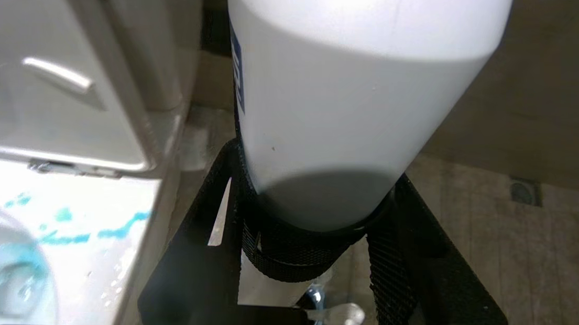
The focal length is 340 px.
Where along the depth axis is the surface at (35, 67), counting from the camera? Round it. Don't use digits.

Twenty-three centimetres

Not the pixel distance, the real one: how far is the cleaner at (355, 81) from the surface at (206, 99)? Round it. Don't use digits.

Eighty-six centimetres

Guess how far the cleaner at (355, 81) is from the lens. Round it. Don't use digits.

Five centimetres

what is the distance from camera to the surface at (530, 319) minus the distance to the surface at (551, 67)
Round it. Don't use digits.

Twenty-seven centimetres

